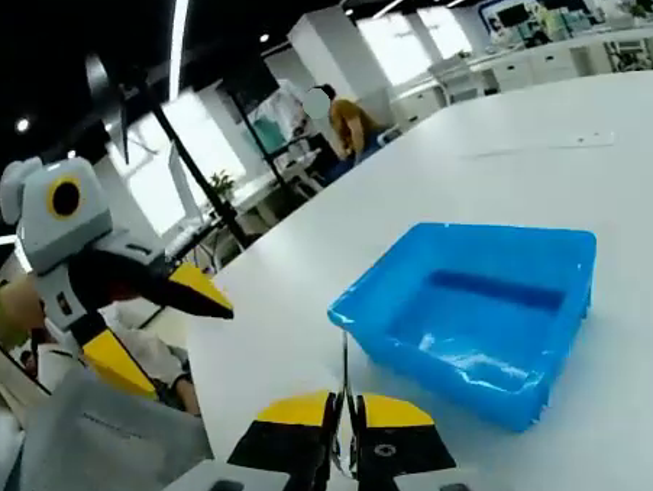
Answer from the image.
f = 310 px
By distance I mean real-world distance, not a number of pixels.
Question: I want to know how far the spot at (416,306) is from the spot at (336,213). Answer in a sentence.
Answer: I get 15.1 in.

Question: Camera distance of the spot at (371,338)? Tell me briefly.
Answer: Close to 7.6 in.

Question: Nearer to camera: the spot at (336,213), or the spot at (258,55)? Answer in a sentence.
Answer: The spot at (336,213) is closest.

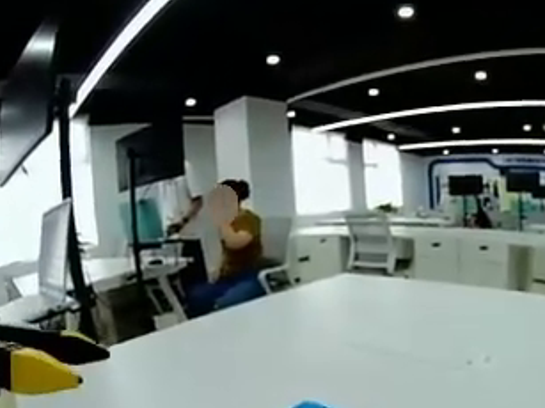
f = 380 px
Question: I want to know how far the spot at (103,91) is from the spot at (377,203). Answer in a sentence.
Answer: I get 162.6 in.

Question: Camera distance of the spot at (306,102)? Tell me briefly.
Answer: Close to 200.3 in.

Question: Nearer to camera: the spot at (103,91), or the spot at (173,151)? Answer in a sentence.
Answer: The spot at (173,151) is closest.

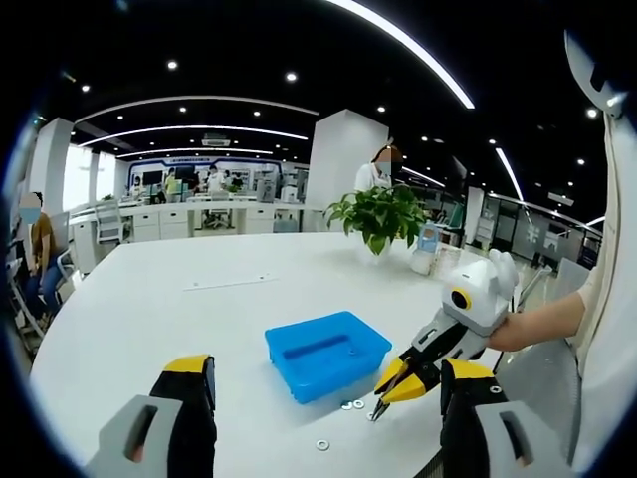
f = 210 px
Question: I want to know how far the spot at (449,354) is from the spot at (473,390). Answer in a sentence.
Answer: I get 5.5 in.

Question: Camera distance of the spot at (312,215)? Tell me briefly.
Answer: Close to 139.2 in.

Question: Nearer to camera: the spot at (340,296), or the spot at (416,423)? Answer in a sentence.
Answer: The spot at (416,423) is closest.

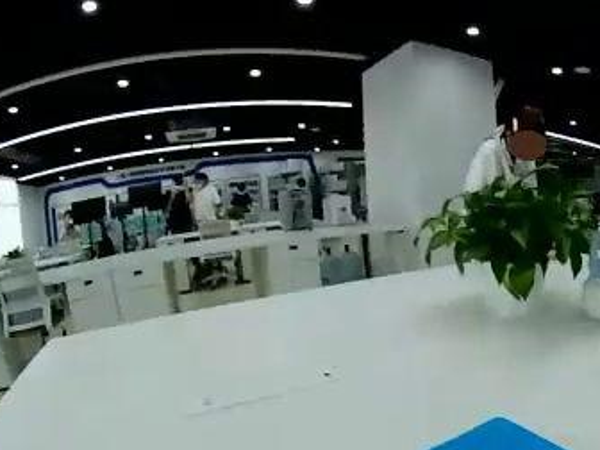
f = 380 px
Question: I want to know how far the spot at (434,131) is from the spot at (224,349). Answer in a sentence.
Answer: I get 111.0 in.

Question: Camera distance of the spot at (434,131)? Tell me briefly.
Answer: Close to 118.5 in.

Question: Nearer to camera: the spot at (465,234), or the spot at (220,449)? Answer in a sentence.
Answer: The spot at (220,449) is closest.

